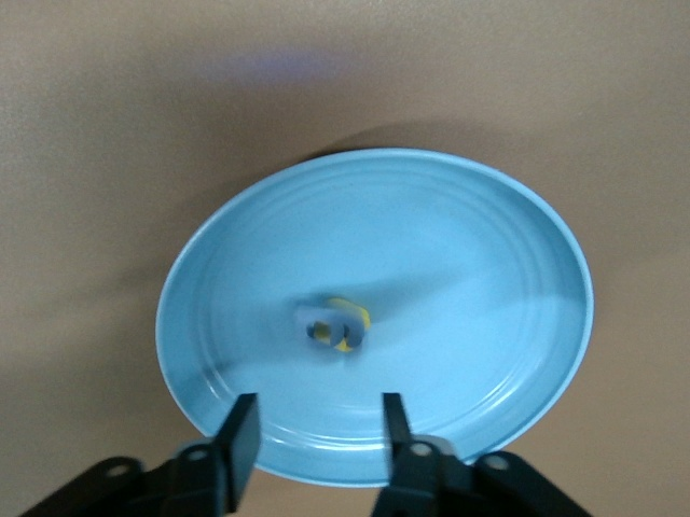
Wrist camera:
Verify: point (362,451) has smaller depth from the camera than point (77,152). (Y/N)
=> N
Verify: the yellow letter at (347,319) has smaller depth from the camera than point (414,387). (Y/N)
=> Y
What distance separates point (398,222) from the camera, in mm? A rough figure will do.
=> The camera is 181 mm from point (398,222).
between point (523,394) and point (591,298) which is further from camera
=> I think point (523,394).
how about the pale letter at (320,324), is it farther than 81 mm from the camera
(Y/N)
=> Y
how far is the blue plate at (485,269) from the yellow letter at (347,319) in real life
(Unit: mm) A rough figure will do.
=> Around 69 mm.
